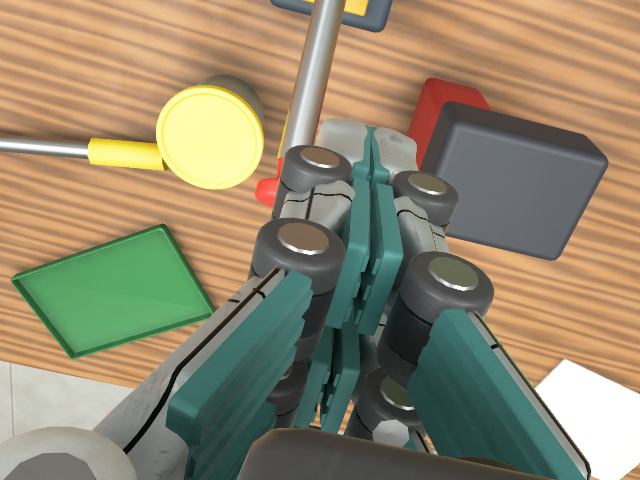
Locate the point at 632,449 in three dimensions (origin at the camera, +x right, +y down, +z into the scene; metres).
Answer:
(0.448, 0.300, 0.838)

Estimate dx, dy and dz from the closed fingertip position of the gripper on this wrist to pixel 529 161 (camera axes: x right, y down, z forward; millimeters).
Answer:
(155, -59, 302)

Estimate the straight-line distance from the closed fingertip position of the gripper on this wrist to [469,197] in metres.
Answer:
0.341

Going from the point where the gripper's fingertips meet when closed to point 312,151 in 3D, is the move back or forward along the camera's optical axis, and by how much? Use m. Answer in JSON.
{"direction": "back", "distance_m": 0.025}

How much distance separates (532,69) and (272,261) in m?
0.566

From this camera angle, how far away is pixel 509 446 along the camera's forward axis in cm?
7.3

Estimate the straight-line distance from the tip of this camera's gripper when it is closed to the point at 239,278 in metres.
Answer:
0.589

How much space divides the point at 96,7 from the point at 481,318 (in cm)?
59.1

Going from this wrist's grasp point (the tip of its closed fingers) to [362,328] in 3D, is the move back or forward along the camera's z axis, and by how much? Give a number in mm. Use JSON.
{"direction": "back", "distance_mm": 41}

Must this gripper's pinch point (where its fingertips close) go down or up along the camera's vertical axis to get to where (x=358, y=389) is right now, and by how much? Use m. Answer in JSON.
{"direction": "down", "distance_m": 0.034}

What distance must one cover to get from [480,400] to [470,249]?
0.630m

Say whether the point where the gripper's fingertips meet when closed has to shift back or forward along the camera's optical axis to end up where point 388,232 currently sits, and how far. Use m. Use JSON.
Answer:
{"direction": "back", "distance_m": 0.044}

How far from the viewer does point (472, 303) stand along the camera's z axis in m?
0.091

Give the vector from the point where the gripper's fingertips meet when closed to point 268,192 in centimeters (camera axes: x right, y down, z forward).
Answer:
(-4.0, -2.9, 22.4)

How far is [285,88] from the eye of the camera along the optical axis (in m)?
0.604

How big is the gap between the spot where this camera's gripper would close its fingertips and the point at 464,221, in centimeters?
35.0

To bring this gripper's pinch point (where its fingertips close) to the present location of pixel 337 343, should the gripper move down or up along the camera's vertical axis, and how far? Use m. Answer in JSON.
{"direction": "down", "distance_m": 0.023}

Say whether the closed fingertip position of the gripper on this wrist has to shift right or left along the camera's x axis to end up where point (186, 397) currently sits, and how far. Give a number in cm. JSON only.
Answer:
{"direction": "left", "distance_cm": 2.1}

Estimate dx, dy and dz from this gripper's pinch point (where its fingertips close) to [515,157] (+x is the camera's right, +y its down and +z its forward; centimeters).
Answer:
(14.4, -6.2, 30.1)

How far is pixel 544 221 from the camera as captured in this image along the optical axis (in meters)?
0.477
